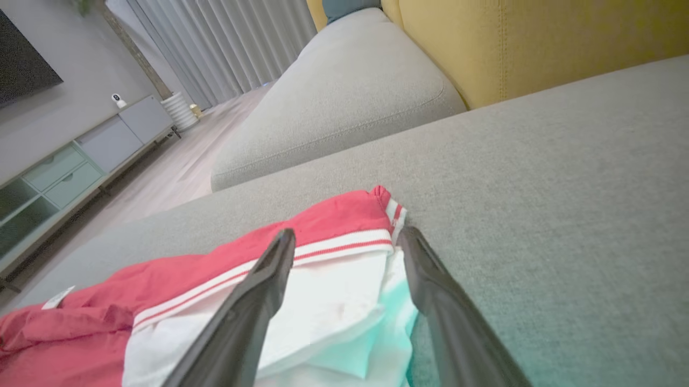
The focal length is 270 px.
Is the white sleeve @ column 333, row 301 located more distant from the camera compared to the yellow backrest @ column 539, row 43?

No.

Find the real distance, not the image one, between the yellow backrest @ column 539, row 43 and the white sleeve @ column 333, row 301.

roughly 417 mm

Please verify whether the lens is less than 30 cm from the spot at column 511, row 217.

Yes.

